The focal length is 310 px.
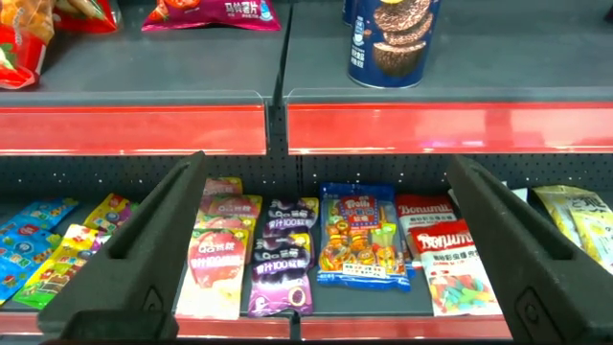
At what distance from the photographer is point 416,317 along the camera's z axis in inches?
20.60

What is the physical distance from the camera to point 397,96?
23.9 cm

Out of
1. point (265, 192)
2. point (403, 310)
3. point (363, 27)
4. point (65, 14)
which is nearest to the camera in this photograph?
point (363, 27)

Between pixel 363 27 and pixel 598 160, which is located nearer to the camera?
pixel 363 27

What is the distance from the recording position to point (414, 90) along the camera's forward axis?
0.805 feet

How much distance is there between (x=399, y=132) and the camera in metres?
0.237

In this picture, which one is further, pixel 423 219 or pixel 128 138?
pixel 423 219

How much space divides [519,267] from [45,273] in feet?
2.512

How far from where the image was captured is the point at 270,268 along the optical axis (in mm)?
570

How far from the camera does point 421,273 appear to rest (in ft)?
1.874

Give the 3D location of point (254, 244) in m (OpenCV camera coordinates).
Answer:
(-0.104, 0.130, 0.616)

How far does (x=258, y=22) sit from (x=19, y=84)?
238 millimetres

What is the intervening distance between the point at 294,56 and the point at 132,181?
0.567 metres

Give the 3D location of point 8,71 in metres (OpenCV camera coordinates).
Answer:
(-0.254, -0.092, 0.263)

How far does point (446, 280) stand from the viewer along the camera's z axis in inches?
21.45

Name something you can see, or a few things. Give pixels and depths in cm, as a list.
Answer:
- candy bags (354, 235): 59.9 cm

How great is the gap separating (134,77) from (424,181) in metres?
0.599

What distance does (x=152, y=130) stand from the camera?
251 mm
